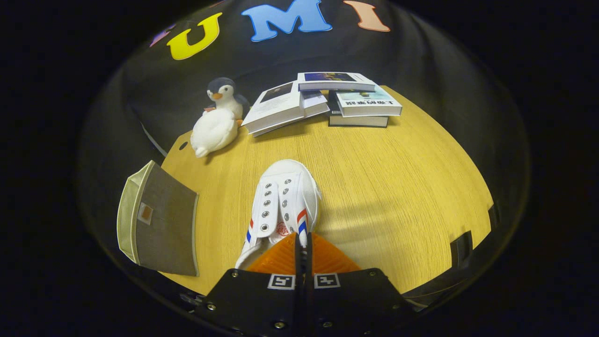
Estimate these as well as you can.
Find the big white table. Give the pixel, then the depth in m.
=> Not in view.
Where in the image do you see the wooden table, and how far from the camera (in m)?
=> (398, 187), 0.263 meters
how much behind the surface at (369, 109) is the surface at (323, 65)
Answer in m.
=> 0.197
